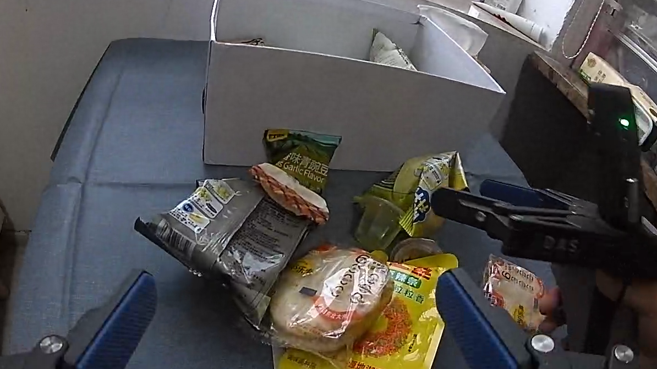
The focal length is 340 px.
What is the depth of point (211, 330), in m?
0.199
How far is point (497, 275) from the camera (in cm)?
26.1
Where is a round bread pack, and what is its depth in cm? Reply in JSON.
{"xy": [333, 299], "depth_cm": 19.0}
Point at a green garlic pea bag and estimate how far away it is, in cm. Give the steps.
Location: (303, 159)
Endpoints: (263, 142), (329, 165)
Size in pixels = sqrt((329 - 263)^2 + (165 - 142)^2) = 70 px
Real size ≈ 6.0 cm
Depth = focal length * real size / size in pixels = 340 * 6.0 / 70 = 29.1 cm
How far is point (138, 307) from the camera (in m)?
0.094
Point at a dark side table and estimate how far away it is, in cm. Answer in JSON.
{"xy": [575, 123], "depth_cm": 85.4}
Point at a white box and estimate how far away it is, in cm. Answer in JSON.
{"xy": [339, 112], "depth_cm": 28.1}
